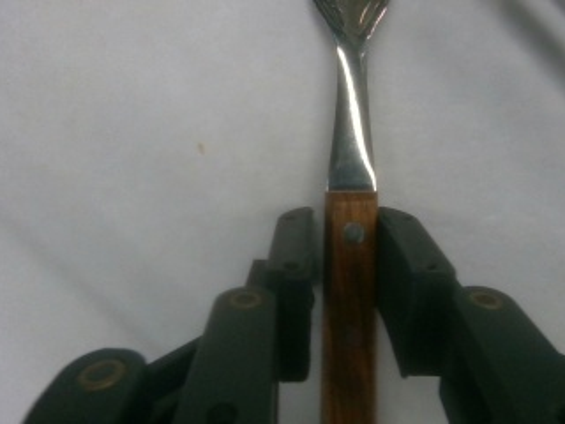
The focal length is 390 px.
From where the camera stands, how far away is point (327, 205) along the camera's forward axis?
85mm

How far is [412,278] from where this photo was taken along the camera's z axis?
6.6cm

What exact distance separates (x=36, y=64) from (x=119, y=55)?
0.024 meters

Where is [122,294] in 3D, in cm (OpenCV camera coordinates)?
(-4.7, 2.4, 11.7)

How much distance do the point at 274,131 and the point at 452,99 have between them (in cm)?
5.1

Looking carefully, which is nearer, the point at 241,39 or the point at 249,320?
the point at 249,320

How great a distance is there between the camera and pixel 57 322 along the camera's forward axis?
12.0 cm

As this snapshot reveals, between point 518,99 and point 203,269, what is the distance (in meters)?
0.103

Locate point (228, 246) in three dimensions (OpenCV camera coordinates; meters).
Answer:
(-0.015, 0.010, 0.114)

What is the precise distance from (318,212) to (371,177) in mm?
27

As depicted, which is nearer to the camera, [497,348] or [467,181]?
[497,348]

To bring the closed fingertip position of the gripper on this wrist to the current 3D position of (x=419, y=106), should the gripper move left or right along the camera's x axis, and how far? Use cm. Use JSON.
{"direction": "right", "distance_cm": 2.2}

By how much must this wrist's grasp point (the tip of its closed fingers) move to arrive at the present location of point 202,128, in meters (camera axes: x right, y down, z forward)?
(-0.040, -0.031, 0.000)

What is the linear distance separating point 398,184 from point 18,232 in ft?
0.368

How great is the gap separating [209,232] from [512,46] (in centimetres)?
10.1

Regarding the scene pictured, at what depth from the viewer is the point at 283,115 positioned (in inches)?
4.32

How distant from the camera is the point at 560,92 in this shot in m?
0.103

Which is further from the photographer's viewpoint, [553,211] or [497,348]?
[553,211]

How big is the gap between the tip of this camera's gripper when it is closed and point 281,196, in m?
0.020

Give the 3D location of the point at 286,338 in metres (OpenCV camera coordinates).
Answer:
(0.001, 0.023, 0.070)

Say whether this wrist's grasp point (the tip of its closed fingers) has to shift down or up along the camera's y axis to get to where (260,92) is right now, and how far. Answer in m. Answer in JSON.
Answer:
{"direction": "up", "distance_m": 0.040}

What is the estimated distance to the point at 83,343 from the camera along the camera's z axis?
0.120 meters

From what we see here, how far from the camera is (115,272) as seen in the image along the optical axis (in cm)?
11.7

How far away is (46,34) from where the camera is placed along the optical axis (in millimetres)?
113

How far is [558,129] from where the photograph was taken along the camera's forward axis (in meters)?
0.103
